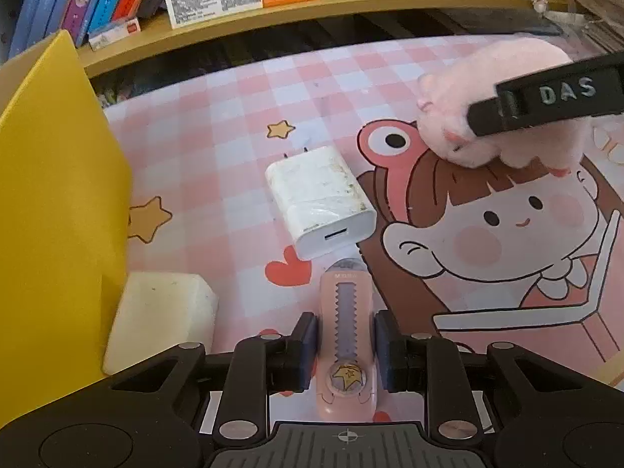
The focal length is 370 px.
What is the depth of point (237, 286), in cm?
18.4
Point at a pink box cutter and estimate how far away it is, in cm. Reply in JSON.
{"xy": [346, 285], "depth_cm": 15.5}
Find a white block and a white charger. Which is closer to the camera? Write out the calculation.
White block: at (163, 320), depth ≈ 14.1 cm
White charger: at (320, 201), depth ≈ 18.2 cm
Depths: 14.1 < 18.2
Closer to the camera: white block
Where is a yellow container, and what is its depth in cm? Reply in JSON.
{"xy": [38, 210], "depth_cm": 10.8}
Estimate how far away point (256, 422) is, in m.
0.062
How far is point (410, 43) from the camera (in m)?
0.332
